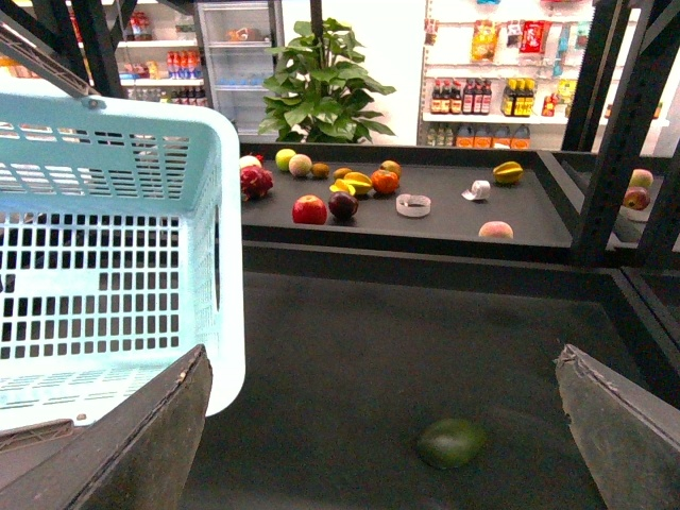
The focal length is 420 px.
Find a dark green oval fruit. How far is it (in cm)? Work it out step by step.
Position in the image: (452, 442)
Endpoints: (429, 463), (471, 422)
Apparent span = sqrt((471 - 429)^2 + (463 - 422)^2) = 59 px
Actual span ≈ 7.5 cm
Distance from the camera = focal length * actual span / apparent span = 420 * 7.5 / 59 = 53.4 cm
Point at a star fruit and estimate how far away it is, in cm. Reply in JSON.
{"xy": [356, 184], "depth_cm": 131.1}
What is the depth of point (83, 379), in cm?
42.7
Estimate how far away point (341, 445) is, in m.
0.579
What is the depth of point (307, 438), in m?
0.590
